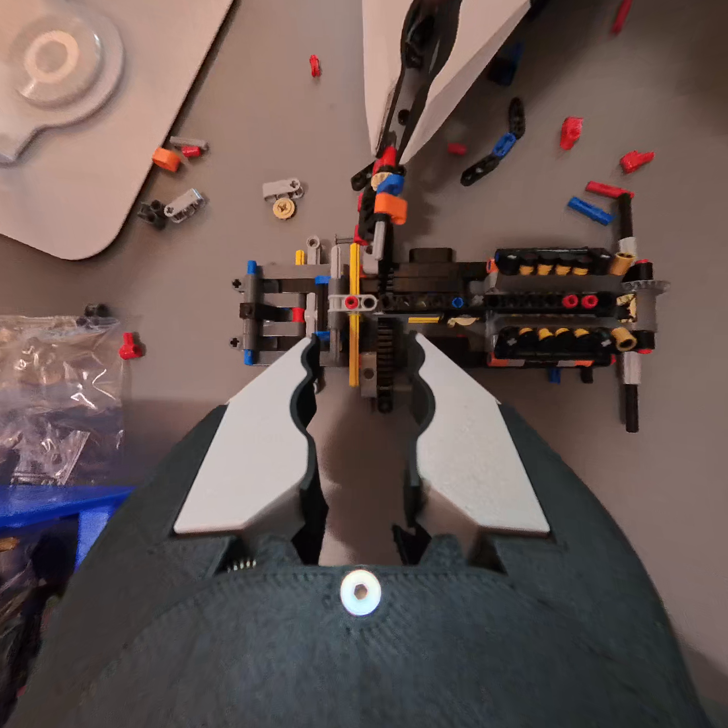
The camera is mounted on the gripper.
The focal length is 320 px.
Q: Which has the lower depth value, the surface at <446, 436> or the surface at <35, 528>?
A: the surface at <446, 436>
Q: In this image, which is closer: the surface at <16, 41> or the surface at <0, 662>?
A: the surface at <0, 662>
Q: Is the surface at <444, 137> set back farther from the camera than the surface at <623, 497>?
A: yes
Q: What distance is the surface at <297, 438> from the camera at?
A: 8.1 centimetres
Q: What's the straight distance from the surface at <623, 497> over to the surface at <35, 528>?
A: 27.5 centimetres
